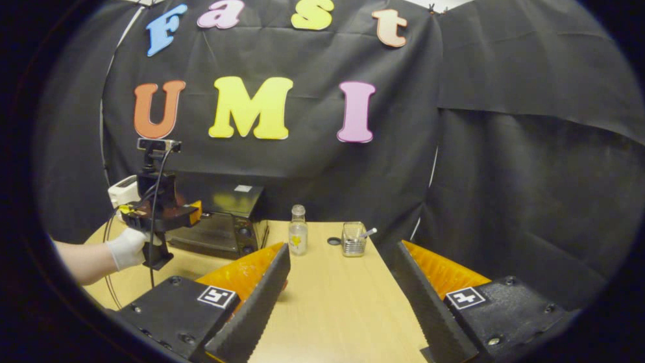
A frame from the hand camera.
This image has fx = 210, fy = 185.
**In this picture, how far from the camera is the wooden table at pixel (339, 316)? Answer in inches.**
16.2 in

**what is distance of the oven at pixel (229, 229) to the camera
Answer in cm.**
54.0 cm

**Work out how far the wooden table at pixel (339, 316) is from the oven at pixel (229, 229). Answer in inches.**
15.5 in

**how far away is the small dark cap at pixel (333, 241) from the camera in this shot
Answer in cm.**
74.0 cm

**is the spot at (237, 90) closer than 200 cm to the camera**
yes

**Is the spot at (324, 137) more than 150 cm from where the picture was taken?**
no

